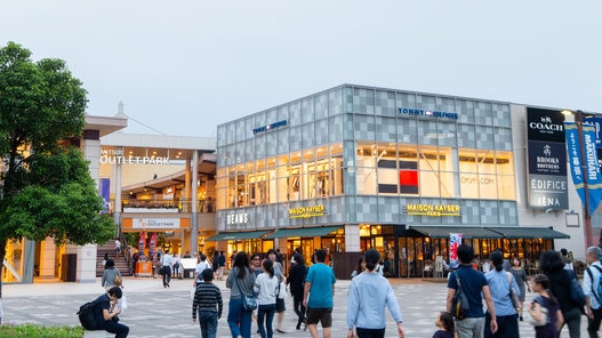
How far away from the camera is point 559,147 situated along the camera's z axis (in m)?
51.6

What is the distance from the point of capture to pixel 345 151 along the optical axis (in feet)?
143

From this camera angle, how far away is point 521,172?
50.1 metres

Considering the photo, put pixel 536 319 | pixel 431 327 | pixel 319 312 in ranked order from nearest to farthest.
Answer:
pixel 536 319 < pixel 319 312 < pixel 431 327

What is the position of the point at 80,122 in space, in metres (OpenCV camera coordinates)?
(-8.17, -1.72, 25.48)

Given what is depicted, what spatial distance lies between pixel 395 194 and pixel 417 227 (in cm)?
250

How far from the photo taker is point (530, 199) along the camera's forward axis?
49746 mm

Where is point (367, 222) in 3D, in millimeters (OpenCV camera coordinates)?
(4089, 3249, 43693)

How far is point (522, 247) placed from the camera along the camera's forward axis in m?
49.8

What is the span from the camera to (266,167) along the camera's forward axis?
166 feet

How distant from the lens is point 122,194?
258 feet

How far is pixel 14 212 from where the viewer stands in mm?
22462

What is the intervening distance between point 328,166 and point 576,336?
117ft

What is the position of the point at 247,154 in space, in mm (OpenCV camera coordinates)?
(-4066, -1112, 52489)

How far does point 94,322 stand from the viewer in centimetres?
1238

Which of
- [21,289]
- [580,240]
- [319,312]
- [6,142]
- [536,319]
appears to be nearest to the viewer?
[536,319]

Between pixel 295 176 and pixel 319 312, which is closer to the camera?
pixel 319 312

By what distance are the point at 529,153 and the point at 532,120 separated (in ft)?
8.35

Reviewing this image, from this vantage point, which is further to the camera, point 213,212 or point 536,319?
point 213,212

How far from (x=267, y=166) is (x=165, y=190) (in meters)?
26.9

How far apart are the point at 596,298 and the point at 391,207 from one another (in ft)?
112

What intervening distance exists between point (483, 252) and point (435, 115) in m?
9.84

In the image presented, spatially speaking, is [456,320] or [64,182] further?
[64,182]
